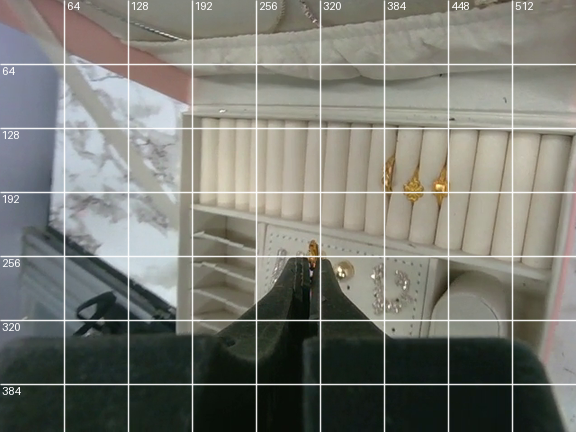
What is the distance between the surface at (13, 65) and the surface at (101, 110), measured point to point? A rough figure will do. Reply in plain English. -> They're about 16 inches apart.
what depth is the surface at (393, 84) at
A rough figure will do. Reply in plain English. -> Looks like 7 inches.
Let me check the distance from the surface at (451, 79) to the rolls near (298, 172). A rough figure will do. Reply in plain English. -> Around 4 inches.
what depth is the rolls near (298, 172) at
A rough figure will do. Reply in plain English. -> 9 inches, roughly.
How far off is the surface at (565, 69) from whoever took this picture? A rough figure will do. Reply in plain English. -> I'd say 6 inches.
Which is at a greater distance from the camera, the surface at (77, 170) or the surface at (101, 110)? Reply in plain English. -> That's the surface at (77, 170).
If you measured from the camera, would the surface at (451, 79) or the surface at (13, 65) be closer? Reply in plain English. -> Pretty sure it's the surface at (451, 79).
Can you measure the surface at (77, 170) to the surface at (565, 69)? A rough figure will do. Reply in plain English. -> Around 20 inches, point to point.
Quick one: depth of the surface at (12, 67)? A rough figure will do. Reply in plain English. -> The camera is 20 inches from the surface at (12, 67).
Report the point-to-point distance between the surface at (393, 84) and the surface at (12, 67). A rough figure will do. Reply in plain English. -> About 20 inches.
